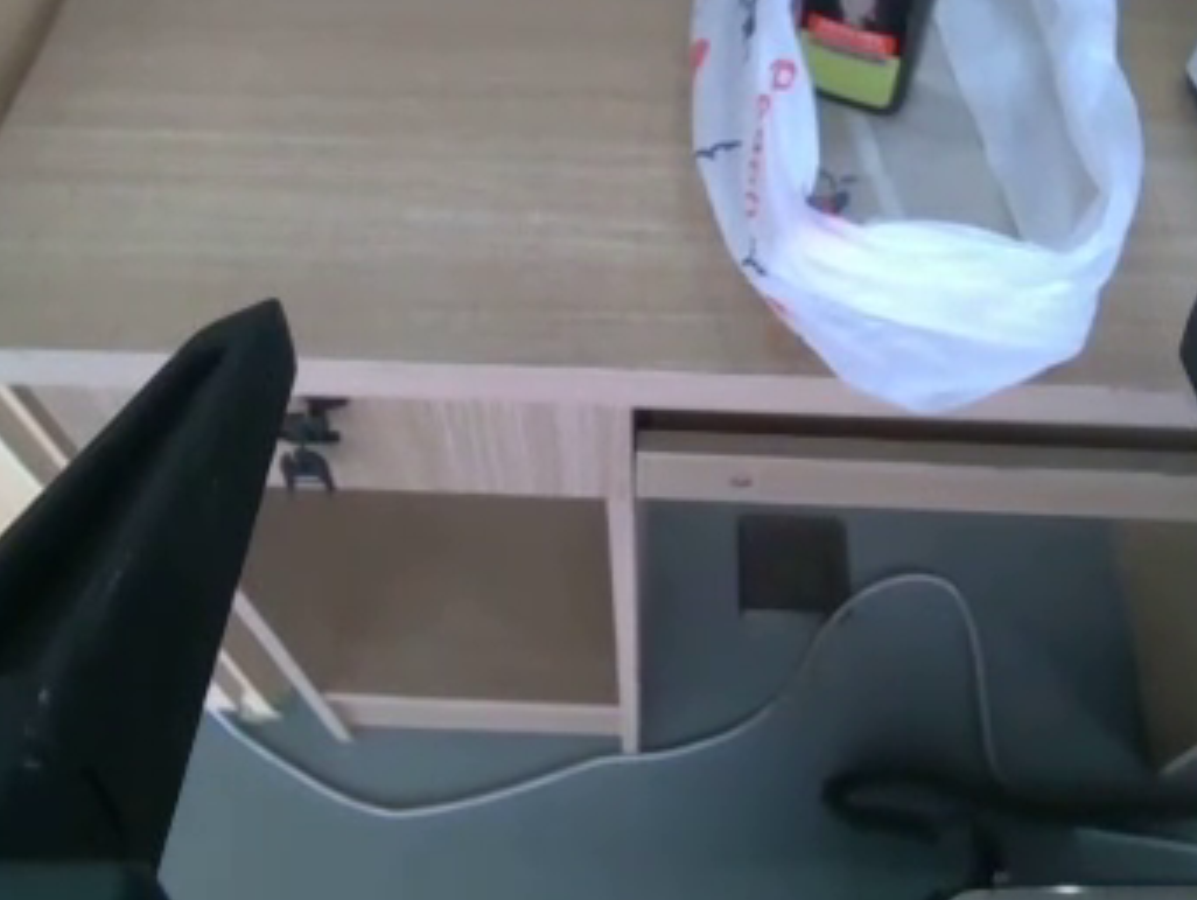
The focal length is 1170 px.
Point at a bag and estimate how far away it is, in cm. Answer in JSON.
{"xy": [929, 257], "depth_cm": 40.4}
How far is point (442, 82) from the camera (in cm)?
56.8
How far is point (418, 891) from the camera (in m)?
0.993
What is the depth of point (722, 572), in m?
1.149
